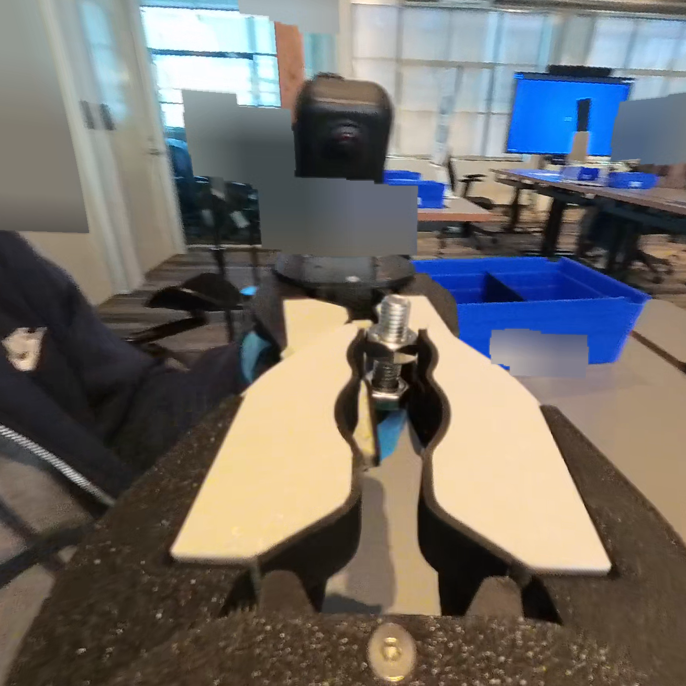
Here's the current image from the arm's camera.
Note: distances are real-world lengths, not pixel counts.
Please compute the straight-line distance between the point at [484, 539] and the point at [231, 455]. Tell me briefly. 4.8 cm
How distant is the nut at [387, 339] from the point at [191, 285]? Tell me briefly. About 49.6 cm, straight-line.
Measure how far the point at [113, 525] and the point at [238, 250] are from each other. Tell me briefly. ~464.5 cm
Identify the one closer to the camera: the point at [589, 282] or the nut at [387, 339]. Answer in a sentence. Pretty sure it's the nut at [387, 339].
